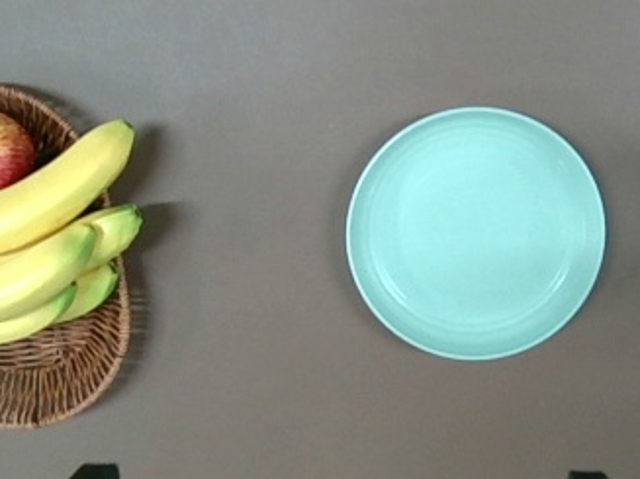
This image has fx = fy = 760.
1. What's the depth to the plate near x=474, y=217?
[A] 23.8 inches
[B] 34.2 inches
[C] 49.1 inches
[D] 70.6 inches
[A]
2. How broad is the plate near x=474, y=217?
[A] 38.0 inches
[B] 13.3 inches
[C] 7.9 inches
[D] 22.5 inches
[C]
